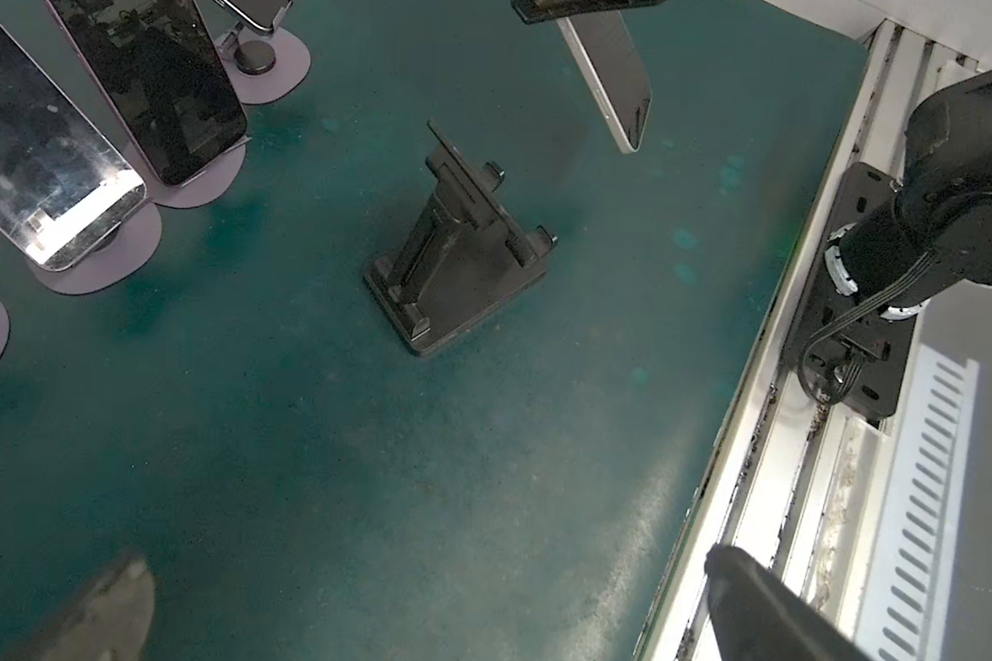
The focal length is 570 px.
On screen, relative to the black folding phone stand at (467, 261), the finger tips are lower.
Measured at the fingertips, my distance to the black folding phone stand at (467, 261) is 0.30 m.
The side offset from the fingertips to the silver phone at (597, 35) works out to 0.11 m to the right.
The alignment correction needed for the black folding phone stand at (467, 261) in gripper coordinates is 0.03 m to the right and 0.09 m down.
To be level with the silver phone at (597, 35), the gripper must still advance 0.31 m.
